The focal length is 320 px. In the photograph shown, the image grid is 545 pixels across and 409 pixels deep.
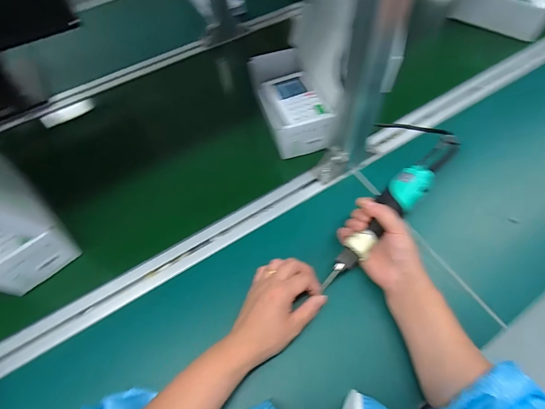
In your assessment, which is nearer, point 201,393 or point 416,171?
point 201,393

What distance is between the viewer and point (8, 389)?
0.402 m

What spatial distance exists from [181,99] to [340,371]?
69.7 cm

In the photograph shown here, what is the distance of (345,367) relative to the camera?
386mm

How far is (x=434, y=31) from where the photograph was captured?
75.1 cm

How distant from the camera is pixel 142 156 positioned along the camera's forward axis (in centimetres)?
82.1

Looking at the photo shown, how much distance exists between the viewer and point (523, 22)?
64.0 centimetres

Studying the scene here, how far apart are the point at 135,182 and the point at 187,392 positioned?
1.331ft

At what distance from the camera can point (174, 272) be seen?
1.483 ft

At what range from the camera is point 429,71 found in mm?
740

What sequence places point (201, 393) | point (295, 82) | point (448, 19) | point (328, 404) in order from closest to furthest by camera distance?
point (201, 393)
point (328, 404)
point (295, 82)
point (448, 19)

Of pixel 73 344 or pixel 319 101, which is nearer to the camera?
pixel 73 344

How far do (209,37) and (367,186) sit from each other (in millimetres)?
472

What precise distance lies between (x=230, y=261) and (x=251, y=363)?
0.152 metres

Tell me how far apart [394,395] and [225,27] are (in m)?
0.722

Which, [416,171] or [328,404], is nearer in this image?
[328,404]

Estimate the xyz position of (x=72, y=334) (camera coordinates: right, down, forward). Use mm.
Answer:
(-259, 169, 426)

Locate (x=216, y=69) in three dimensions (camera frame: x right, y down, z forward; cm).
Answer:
(-13.8, -33.4, 79.6)

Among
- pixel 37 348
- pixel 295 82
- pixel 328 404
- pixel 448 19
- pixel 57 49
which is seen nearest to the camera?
pixel 328 404

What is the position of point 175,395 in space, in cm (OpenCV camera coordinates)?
(-10.1, 19.9, 33.8)

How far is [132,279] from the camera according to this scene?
45.1cm

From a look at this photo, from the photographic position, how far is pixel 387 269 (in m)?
0.392

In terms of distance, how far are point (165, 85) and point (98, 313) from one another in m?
0.543
